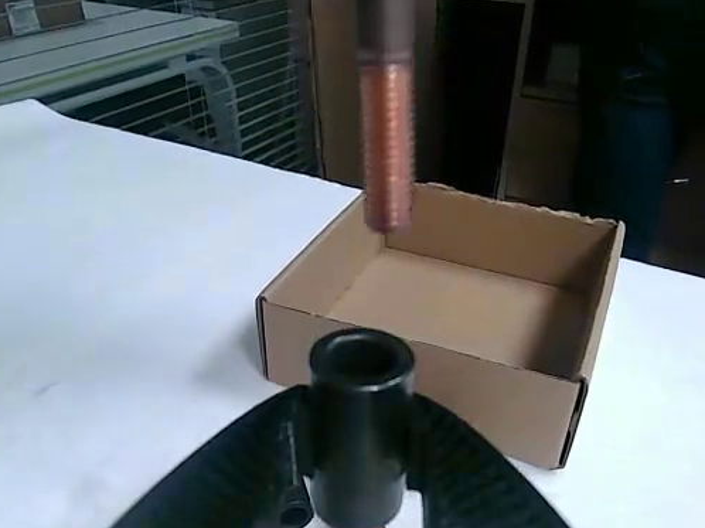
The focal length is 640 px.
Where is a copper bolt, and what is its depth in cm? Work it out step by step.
Pixel: (387, 84)
Opposite edges: (385, 62), (392, 231)
Size in pixels = √((392 - 385)² + (231 - 62)²) = 169 px
Actual size ≈ 2.9 cm
Distance = focal length × actual size / size in pixels = 640 × 2.9 / 169 = 11.0 cm
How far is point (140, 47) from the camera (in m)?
0.999
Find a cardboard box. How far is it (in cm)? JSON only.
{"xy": [497, 289], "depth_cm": 40.6}
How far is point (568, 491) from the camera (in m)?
0.277
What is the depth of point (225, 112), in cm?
126.7
